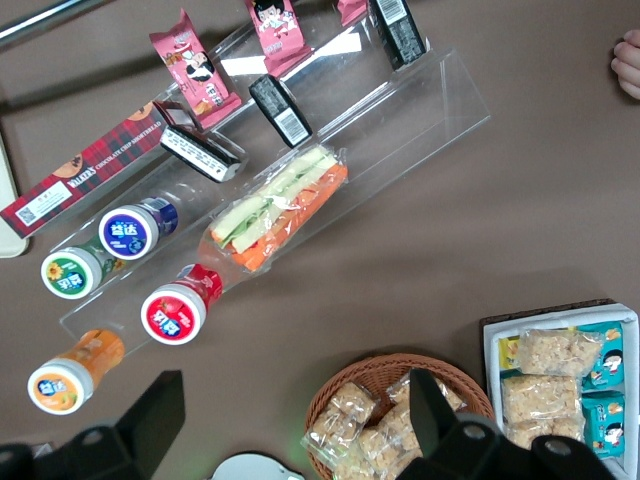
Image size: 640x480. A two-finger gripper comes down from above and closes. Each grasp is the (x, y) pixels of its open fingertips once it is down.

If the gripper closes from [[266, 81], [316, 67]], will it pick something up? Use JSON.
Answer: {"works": false, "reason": "finger_hits_object"}

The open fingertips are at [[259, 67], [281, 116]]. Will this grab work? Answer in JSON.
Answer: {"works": false, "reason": "finger_hits_object"}

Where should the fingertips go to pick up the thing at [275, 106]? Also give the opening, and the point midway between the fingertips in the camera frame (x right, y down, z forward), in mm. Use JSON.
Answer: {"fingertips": [[265, 128], [304, 97]], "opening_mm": 53, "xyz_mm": [-42, -135, 408]}

